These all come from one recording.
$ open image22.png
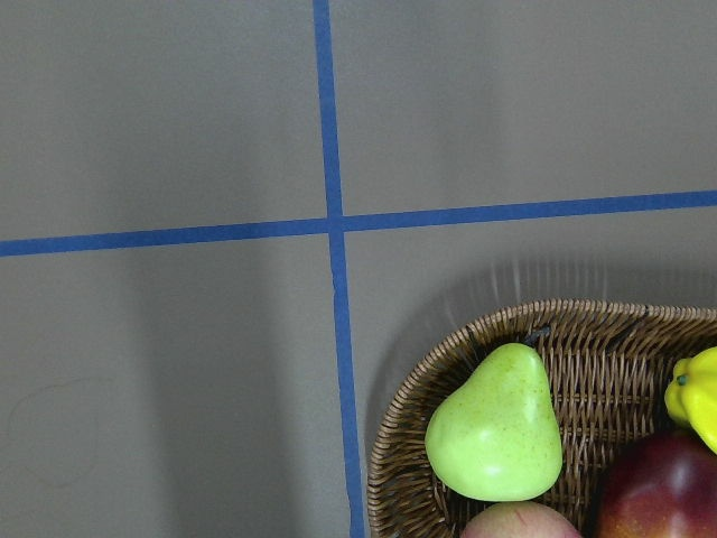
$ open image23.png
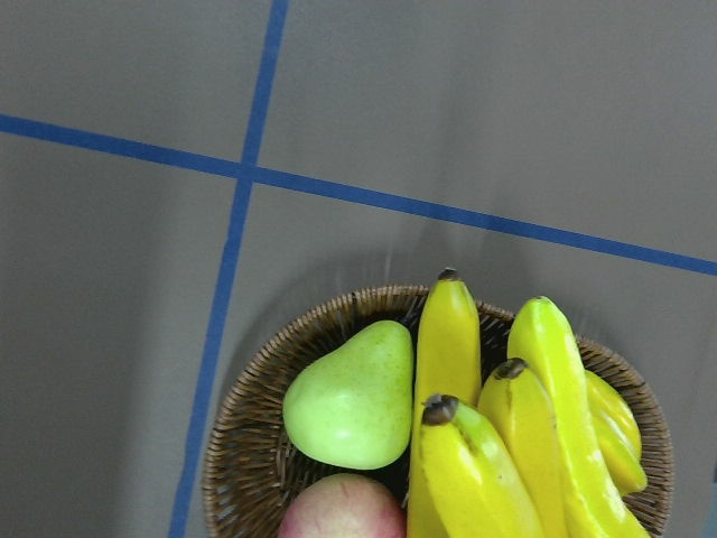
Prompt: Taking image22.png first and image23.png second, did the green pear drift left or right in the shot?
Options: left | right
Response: left

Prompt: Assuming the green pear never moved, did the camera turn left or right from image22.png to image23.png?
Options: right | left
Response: right

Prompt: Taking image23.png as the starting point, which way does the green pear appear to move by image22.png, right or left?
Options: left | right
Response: right

